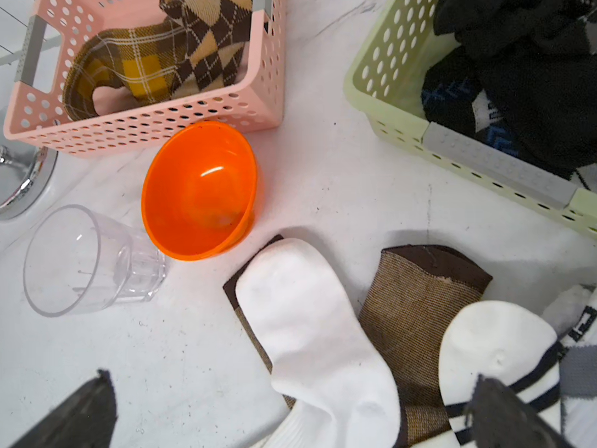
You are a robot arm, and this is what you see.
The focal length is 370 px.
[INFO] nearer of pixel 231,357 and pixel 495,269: Pixel 495,269
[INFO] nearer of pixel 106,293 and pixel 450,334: Pixel 450,334
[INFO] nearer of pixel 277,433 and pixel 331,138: Pixel 277,433
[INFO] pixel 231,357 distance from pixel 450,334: 18.0 centimetres
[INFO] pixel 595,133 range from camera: 22.3 centimetres
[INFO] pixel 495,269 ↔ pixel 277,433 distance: 19.2 centimetres
